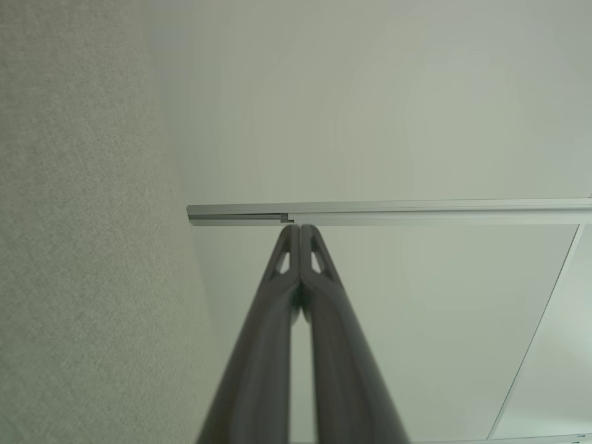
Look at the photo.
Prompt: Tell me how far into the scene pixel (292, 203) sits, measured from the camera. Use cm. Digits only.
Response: 73.2

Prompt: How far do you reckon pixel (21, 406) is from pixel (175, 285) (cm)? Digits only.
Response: 19.4

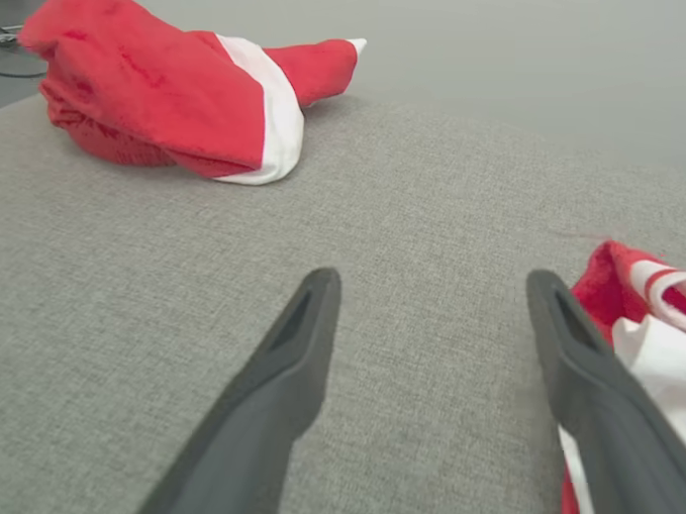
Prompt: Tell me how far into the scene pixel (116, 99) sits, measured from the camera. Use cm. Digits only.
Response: 25.9

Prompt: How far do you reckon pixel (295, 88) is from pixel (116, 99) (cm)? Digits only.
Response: 10.8

